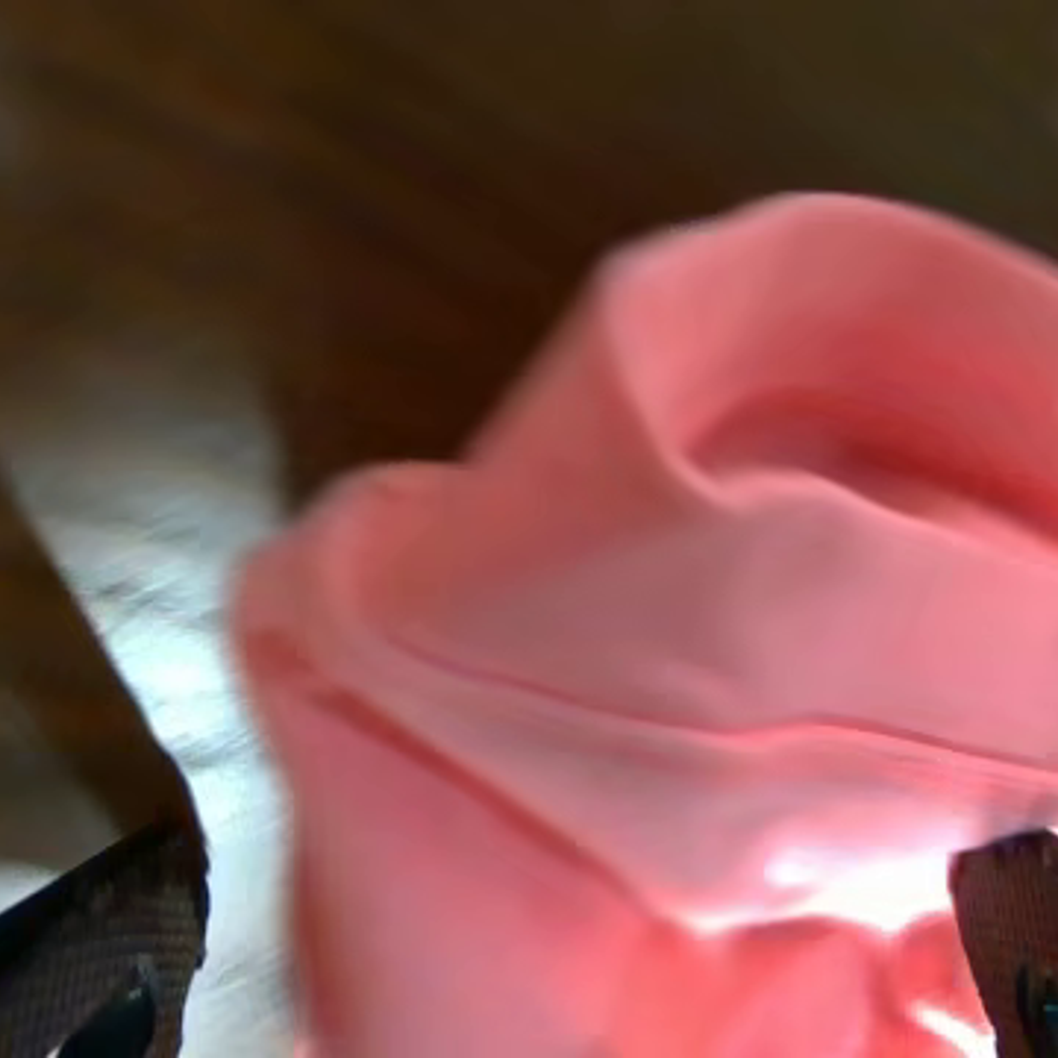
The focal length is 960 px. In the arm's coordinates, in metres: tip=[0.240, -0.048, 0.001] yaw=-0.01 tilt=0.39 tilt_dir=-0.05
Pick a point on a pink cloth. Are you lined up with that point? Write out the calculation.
Pink cloth: pixel (900, 571)
Where the gripper would land: (568, 858)
Offset right in the picture: about 0.034 m
Offset up in the picture: about 0.027 m
Picture right, in the arm's axes = (cos(yaw), sin(yaw)) = (cos(-0.01), sin(-0.01)) = (1.000, -0.010)
Picture up, in the arm's axes = (-sin(yaw), cos(yaw)) = (0.010, 1.000)
Move = offset right * picture right + offset up * picture up = 0.034 * (1.000, -0.010) + 0.027 * (0.010, 1.000) = (0.034, 0.027) m
Goal = tip + move = (0.240, -0.048) + (0.034, 0.027) = (0.274, -0.021) m
Distance to move = sqrt(0.034^2 + 0.027^2) = 0.043 m
Lined up (within 0.02 m)? 0.043 >= 0.02, so no
